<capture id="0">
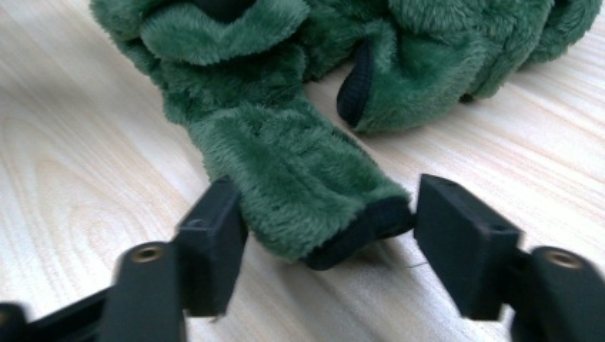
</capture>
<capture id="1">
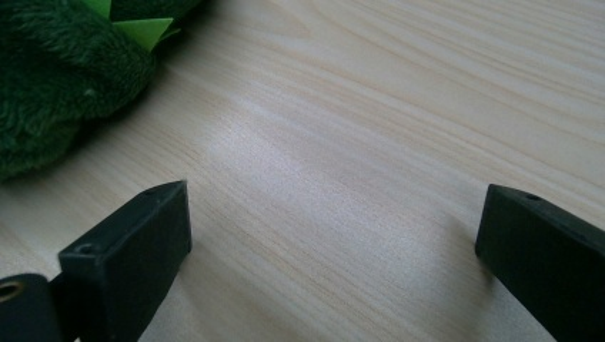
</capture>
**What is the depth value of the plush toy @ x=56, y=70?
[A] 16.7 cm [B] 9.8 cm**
B

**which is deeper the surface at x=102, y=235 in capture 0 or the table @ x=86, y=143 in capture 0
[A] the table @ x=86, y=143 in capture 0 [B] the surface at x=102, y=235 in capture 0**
A

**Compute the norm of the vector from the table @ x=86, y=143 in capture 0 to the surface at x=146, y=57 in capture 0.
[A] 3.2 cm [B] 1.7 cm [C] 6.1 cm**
C

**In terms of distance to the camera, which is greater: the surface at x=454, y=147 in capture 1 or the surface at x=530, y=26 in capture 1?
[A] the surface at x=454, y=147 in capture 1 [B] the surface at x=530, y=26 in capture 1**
B

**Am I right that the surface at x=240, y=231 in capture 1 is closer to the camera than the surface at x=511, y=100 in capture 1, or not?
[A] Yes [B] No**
A

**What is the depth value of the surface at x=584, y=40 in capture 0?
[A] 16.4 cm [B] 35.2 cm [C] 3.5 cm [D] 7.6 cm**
A

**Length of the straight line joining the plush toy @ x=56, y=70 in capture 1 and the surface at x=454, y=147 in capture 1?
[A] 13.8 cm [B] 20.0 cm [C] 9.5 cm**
A

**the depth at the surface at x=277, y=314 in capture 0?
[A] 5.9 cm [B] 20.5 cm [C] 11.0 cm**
C

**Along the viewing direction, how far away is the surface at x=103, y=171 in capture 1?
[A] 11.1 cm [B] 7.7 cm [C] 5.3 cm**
A

